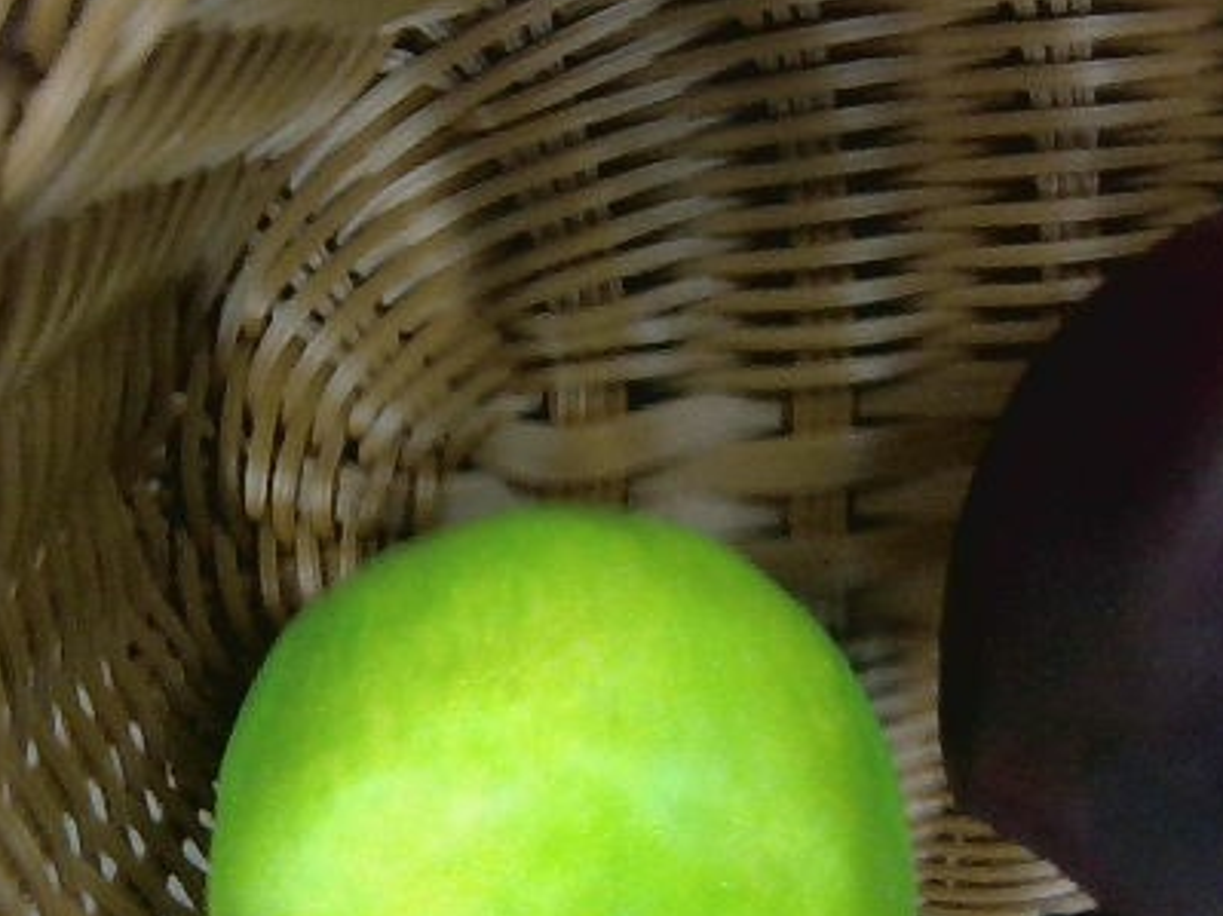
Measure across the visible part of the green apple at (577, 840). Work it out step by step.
Real span ≈ 7.9 cm
Edge pixels: (213, 840), (908, 840)
Span in the image = 908 − 213 = 695 px
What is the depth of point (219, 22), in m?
0.134
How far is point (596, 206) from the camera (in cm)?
18.5
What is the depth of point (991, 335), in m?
0.197
